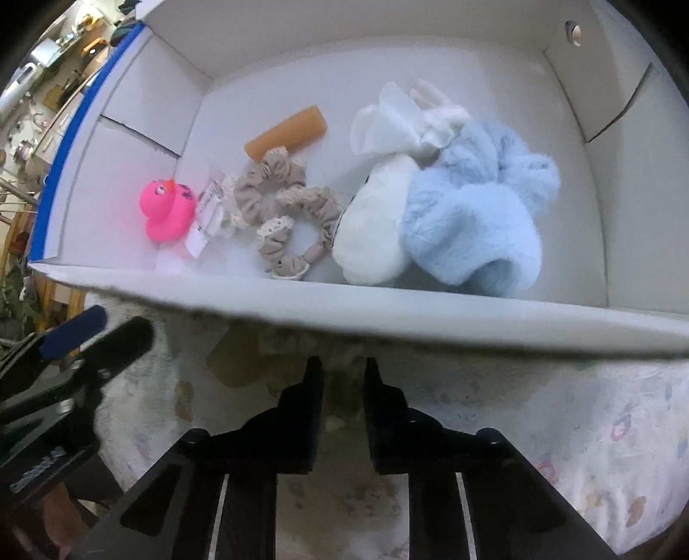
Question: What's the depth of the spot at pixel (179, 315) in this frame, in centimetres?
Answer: The depth is 16.0 centimetres.

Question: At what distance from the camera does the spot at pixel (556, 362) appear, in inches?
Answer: Maybe 3.9 inches.

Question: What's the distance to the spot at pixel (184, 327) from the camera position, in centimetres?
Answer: Maybe 15.7 centimetres.

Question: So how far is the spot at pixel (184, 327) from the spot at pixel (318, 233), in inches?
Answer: I get 4.4 inches.

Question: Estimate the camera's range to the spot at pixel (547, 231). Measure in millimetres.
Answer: 106 millimetres.

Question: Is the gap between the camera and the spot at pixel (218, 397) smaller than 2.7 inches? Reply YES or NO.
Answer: NO

